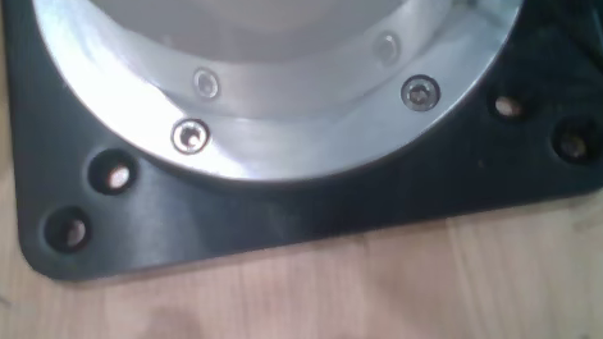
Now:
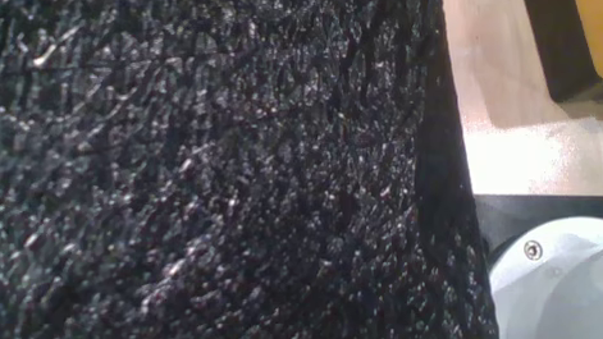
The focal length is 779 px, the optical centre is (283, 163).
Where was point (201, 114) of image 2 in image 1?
out of view
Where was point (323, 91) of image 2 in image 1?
out of view
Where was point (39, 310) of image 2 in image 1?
out of view
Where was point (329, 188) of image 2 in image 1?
out of view
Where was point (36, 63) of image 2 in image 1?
out of view
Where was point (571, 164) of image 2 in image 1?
out of view
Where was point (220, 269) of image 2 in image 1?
out of view
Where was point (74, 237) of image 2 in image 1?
out of view
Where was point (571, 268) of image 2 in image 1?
out of view
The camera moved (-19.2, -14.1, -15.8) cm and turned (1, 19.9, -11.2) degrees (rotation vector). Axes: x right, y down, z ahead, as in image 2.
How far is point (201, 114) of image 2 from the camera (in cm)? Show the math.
In image 1: out of view, so can't triangulate
Depth ≈ 23.5 cm
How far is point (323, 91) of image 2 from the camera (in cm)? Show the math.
In image 1: out of view, so can't triangulate
Depth ≈ 24.9 cm
